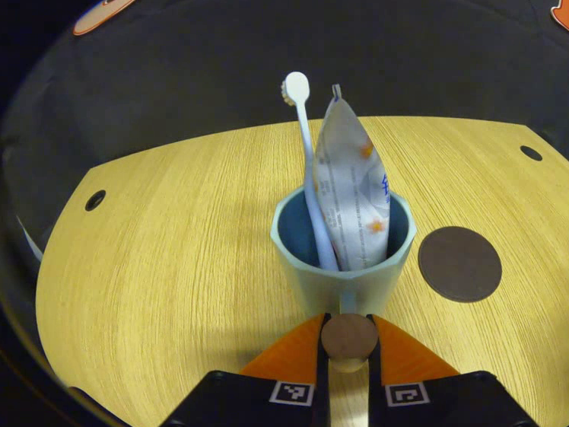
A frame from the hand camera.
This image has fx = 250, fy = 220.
what depth is the spot at x=206, y=258 at
[mm] Reply in plain English.

The spot at x=206, y=258 lies at roughly 247 millimeters from the camera.

Calculate the distance from the spot at x=357, y=387 to the spot at x=138, y=230. [mm] Reply in plain English.

Taking depth into account, the spot at x=357, y=387 and the spot at x=138, y=230 are 324 millimeters apart.

What's the length of the vector from the spot at x=237, y=58 to the spot at x=455, y=122? [mm] Reply in plain English.

As the crow flies, the spot at x=237, y=58 to the spot at x=455, y=122 is 455 millimeters.

Okay, the spot at x=237, y=58 versus the spot at x=230, y=113: which one's closer to the camera? Reply in plain English.

Of the spot at x=237, y=58 and the spot at x=230, y=113, the camera is closer to the spot at x=237, y=58.

Compute the depth of the spot at x=138, y=230 in camera coordinates. [mm] Reply in plain English.

The estimated depth of the spot at x=138, y=230 from the camera is 296 millimeters.

